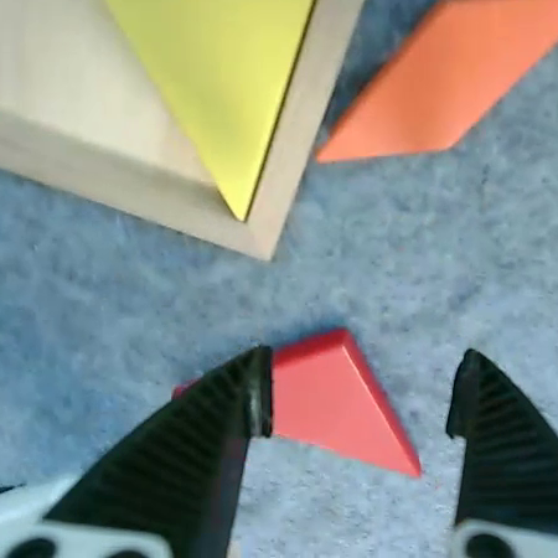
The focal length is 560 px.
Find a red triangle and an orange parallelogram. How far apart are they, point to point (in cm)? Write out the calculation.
Red triangle: at (339, 403), depth ≈ 19.0 cm
Orange parallelogram: at (460, 67), depth ≈ 13.1 cm
Gap across the image ≈ 9.7 cm
Depth gap = 19.0 − 13.1 = 5.9 cm
Straight-line distance = √(gap across the image² + depth gap²) = √(9.7² + 5.9²) = 11.4 cm
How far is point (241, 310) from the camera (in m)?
0.185
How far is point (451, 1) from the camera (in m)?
0.125
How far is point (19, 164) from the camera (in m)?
0.156
